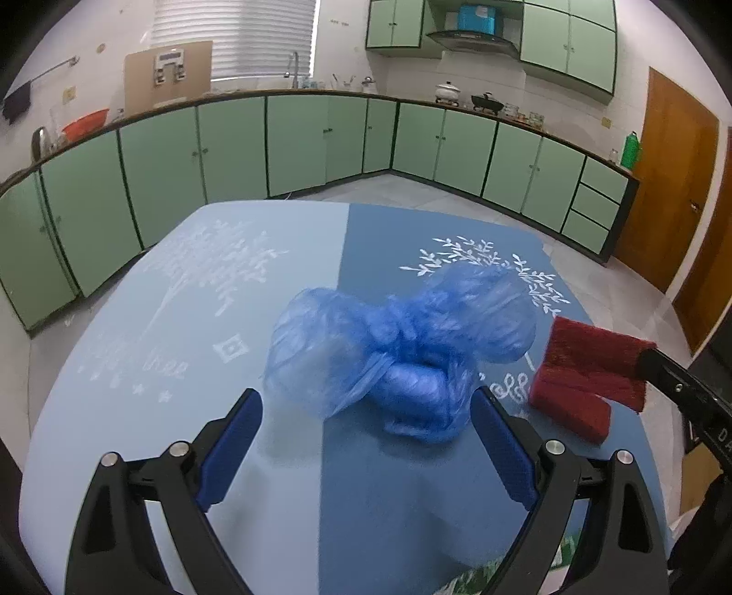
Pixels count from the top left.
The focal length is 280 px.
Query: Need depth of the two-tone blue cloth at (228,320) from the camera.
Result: approximately 220mm
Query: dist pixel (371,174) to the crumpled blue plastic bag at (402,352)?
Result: approximately 2501mm
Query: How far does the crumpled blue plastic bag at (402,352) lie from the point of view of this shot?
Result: approximately 161mm
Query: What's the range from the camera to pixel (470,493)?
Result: approximately 131mm
